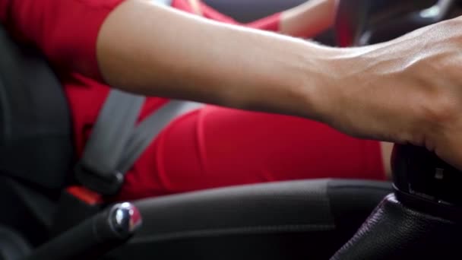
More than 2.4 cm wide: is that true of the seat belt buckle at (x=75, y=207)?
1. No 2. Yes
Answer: 2
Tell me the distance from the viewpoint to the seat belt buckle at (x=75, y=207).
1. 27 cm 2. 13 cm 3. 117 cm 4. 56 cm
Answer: 3
